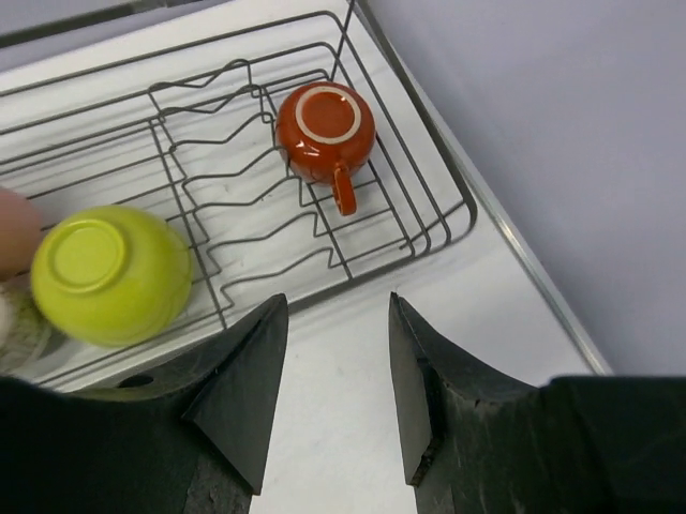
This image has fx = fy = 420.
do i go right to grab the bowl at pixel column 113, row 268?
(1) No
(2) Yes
1

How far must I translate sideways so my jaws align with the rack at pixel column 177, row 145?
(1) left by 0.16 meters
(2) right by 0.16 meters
1

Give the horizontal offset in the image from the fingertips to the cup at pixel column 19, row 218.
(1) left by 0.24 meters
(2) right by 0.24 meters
1

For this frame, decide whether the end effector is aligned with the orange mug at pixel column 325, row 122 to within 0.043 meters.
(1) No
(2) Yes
1

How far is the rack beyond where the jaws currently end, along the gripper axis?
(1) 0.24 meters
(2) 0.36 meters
1

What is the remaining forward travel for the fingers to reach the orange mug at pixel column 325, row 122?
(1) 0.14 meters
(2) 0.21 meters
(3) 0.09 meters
2

